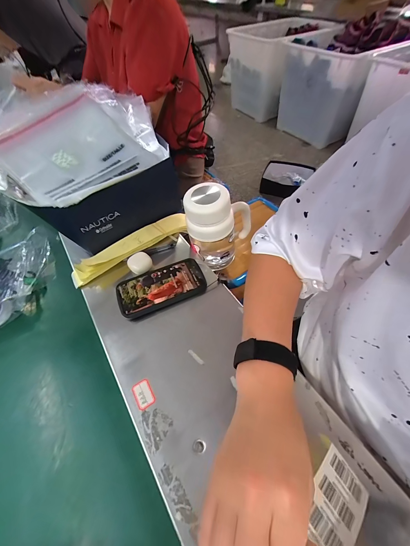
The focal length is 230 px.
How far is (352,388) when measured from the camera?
11.92 inches

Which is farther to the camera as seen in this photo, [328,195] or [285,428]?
[328,195]

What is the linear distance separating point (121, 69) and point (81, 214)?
46.6 centimetres

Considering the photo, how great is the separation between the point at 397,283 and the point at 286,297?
0.382ft

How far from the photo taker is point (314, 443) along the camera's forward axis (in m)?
0.29

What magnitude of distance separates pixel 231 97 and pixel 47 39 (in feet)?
5.13

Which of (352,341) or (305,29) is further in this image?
(305,29)

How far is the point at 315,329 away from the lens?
391 millimetres

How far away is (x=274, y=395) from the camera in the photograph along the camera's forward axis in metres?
0.22

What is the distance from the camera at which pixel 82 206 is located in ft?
1.39

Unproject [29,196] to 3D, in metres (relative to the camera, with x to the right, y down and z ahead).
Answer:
(-0.379, -0.164, 0.492)

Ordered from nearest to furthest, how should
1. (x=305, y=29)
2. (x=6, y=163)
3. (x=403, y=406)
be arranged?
1. (x=403, y=406)
2. (x=6, y=163)
3. (x=305, y=29)

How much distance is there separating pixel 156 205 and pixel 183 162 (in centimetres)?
36.6

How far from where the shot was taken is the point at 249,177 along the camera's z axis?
1.71 meters

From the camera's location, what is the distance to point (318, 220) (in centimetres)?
24.7

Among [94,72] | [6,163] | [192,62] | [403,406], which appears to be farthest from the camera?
[94,72]

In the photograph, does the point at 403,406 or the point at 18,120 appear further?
the point at 18,120

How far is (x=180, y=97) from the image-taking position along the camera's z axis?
2.117 feet

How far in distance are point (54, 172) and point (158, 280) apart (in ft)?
1.15

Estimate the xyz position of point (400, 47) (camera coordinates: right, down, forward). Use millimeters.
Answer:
(919, -1059, 1070)

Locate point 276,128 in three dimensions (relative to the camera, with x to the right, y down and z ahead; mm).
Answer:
(569, -1146, 1809)

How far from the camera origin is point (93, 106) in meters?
0.56

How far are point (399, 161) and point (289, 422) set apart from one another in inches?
8.79
